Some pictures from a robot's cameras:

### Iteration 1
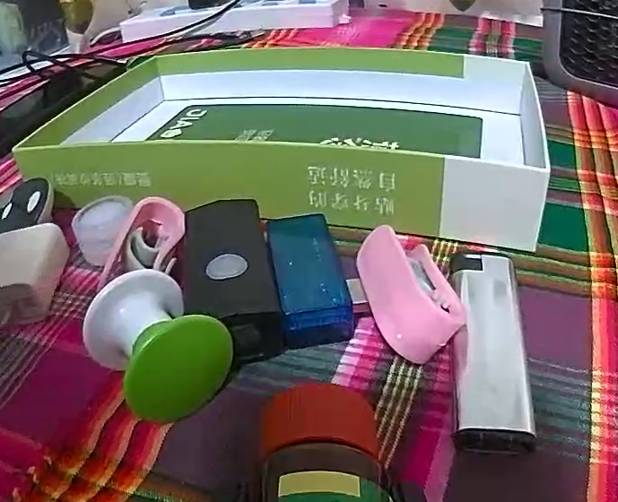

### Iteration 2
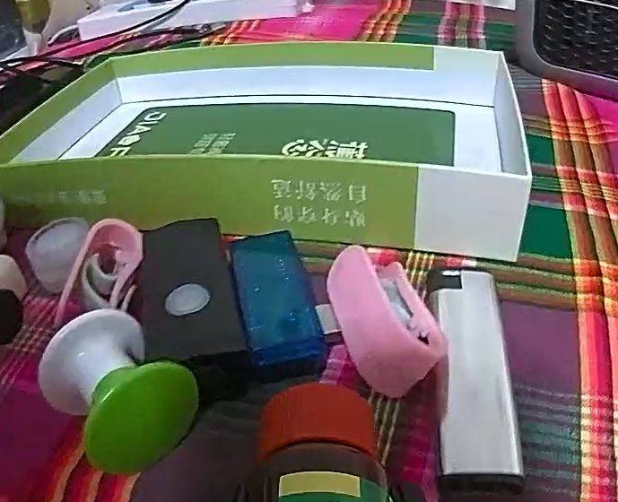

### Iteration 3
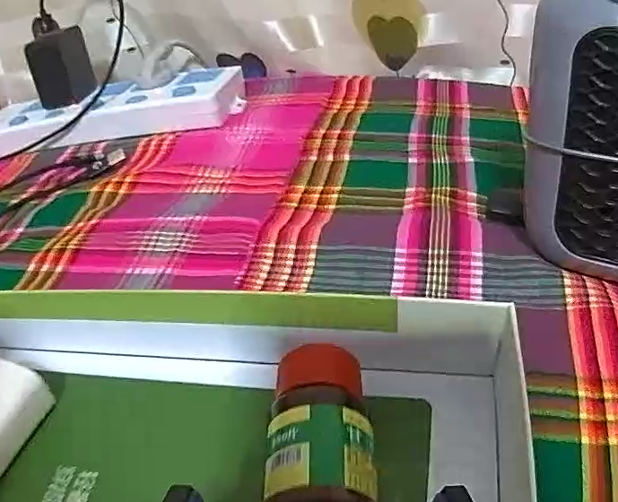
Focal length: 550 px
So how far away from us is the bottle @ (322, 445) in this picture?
Approximately 135 millimeters

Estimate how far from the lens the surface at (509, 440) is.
Approximately 144 millimeters

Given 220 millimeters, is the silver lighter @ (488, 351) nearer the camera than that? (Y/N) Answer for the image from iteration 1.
Y

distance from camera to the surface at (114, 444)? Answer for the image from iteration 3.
Approximately 177 millimeters

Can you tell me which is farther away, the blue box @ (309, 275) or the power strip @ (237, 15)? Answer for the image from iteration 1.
The power strip

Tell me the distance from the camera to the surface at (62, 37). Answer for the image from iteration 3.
Approximately 402 millimeters

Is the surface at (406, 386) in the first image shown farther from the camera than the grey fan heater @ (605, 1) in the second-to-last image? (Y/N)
N

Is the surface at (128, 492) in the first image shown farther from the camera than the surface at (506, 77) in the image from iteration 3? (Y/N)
N

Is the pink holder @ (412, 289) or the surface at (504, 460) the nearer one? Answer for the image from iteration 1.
The surface at (504, 460)

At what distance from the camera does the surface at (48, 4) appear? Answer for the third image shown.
Approximately 468 millimeters

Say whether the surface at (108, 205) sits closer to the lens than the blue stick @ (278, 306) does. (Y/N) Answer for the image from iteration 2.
N

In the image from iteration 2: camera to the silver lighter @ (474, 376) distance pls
Approximately 137 millimeters

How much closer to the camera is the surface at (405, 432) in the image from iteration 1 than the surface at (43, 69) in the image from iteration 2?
298 millimeters

